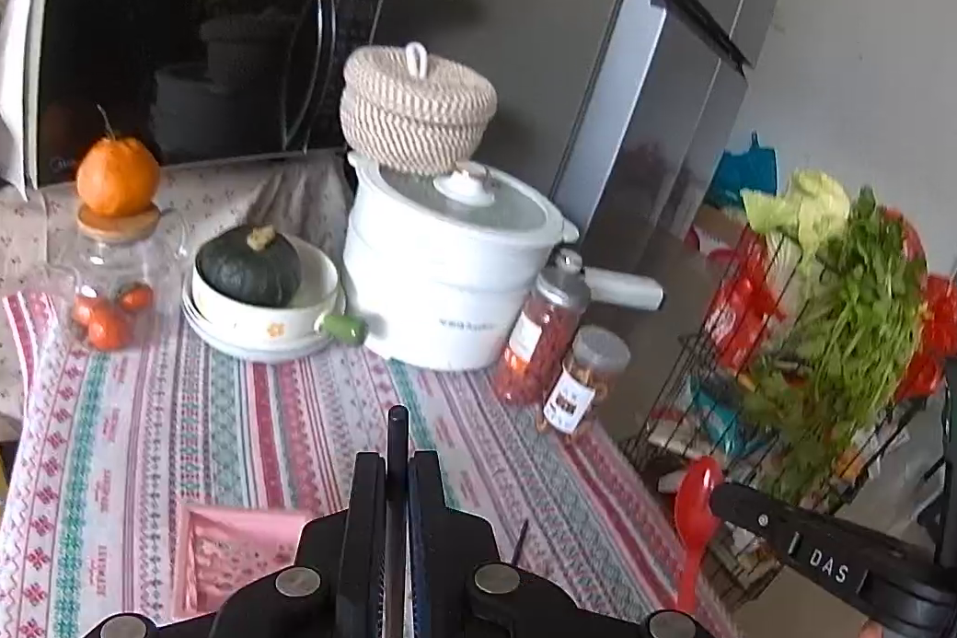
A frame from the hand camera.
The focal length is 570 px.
checking depth order, the pink perforated utensil holder or the microwave nearer the camera?
A. the microwave
B. the pink perforated utensil holder

B

Quick check: width of the white pot located at (443,258)?
A. 49.6 cm
B. 20.8 cm
C. 32.1 cm
D. 76.8 cm

B

Tell me the distance between the camera and the white pot located at (443,258).
A. 54.6 cm
B. 33.0 cm

A

